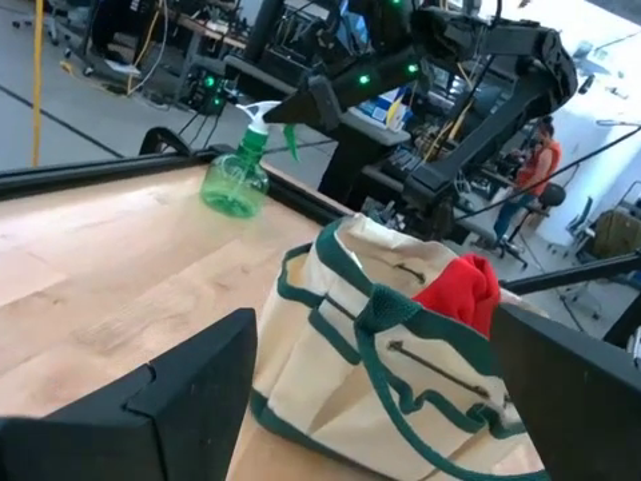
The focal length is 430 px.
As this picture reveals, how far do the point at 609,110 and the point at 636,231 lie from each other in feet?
4.32

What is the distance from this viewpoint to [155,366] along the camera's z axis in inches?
2.91

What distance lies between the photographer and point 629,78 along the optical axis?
4.40 metres

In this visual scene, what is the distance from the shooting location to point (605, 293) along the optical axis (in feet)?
15.75

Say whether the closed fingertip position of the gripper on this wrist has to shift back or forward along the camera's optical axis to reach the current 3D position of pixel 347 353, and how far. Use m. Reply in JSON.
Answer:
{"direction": "forward", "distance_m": 0.137}

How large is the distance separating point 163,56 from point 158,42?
0.14m

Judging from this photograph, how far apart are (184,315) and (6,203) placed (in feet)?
0.65

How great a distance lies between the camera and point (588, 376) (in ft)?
0.23

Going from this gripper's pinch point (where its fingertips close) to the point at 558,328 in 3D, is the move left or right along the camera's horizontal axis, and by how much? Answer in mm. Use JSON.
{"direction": "right", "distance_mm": 36}

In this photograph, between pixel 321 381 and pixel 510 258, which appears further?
pixel 510 258

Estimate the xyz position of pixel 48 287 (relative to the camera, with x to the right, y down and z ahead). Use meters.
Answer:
(-0.204, 0.036, 0.327)

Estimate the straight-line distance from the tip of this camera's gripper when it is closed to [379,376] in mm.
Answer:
128

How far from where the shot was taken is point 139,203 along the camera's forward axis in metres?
0.51

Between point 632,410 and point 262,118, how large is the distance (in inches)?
21.44

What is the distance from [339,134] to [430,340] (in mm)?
885

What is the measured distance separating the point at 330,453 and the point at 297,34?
1043 mm

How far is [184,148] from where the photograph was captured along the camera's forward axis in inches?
26.31

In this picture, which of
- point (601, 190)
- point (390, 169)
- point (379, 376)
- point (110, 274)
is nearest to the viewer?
point (379, 376)

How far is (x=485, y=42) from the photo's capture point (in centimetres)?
55.3

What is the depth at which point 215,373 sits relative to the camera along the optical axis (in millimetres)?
79

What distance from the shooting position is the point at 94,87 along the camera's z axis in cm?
395.4

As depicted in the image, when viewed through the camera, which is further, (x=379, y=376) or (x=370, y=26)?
(x=370, y=26)

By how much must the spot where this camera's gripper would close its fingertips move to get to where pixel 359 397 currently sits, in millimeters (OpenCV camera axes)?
(11, 74, 149)

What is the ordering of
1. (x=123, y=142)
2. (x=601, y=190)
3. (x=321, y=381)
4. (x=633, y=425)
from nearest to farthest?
(x=633, y=425)
(x=321, y=381)
(x=123, y=142)
(x=601, y=190)

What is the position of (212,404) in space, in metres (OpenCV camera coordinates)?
(-0.019, 0.030, 0.078)

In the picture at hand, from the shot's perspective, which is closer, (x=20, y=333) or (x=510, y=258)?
(x=20, y=333)

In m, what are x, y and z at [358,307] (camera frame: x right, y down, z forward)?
(0.021, 0.038, 0.240)
